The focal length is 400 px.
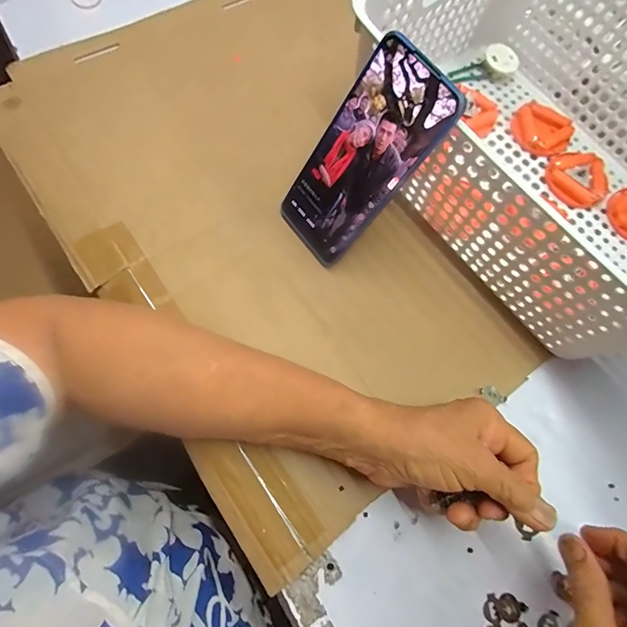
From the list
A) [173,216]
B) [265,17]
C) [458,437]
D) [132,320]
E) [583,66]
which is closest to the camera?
[458,437]

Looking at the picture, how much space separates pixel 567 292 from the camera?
0.962 ft

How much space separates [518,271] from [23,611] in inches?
14.60

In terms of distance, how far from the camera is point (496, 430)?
26.6 cm

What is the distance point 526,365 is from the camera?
356 millimetres

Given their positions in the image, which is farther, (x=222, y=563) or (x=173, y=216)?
(x=173, y=216)

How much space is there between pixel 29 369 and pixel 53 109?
29.0 cm

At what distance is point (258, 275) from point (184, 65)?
25.5 centimetres

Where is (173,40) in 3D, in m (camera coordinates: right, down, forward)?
(-0.151, -0.295, 0.430)

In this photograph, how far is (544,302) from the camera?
0.319 meters

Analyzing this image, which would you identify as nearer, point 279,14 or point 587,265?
point 587,265

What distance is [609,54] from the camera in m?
0.393

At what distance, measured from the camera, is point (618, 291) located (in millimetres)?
256

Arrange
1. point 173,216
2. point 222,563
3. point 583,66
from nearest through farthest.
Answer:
point 222,563 → point 173,216 → point 583,66

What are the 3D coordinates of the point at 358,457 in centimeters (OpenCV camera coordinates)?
(2.9, 9.4, 25.9)

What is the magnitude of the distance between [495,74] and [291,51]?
231 millimetres

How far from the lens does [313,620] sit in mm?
278

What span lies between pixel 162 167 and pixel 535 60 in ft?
1.373

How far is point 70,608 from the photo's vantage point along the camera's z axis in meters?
0.205

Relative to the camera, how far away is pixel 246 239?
0.369m

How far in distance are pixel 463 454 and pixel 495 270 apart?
0.173m

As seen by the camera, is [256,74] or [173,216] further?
[256,74]

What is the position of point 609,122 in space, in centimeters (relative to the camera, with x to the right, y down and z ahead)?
(31.1, -20.1, 41.9)
